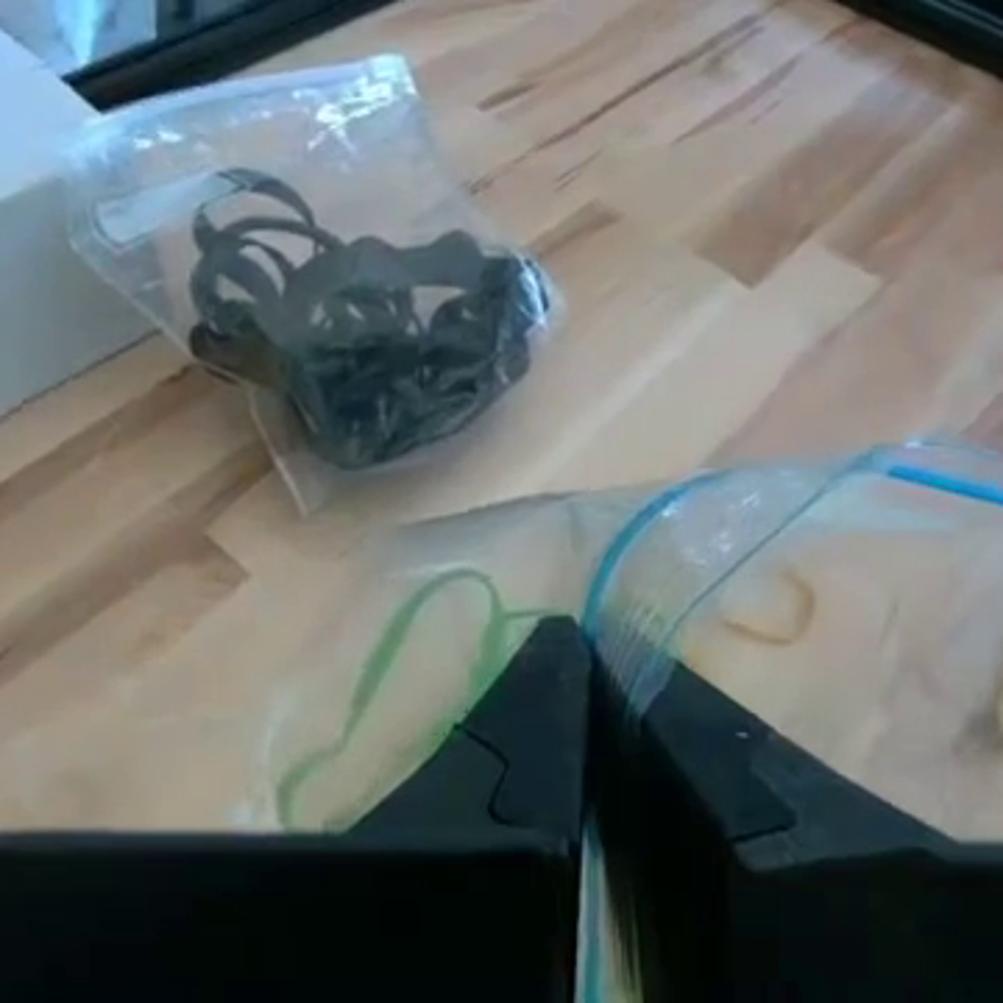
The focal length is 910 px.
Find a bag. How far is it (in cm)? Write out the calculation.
Position in the image: (280, 224)
Endpoints: (197, 90), (433, 445)
Size in pixels = √((433 − 197)² + (445 − 90)²) = 426 px
True size ≈ 14.5 cm
Distance from the camera = focal length × true size / size in pixels = 910 × 14.5 / 426 = 31.0 cm
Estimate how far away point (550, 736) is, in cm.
7.3
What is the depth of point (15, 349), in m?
0.304
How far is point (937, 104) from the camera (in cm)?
50.5
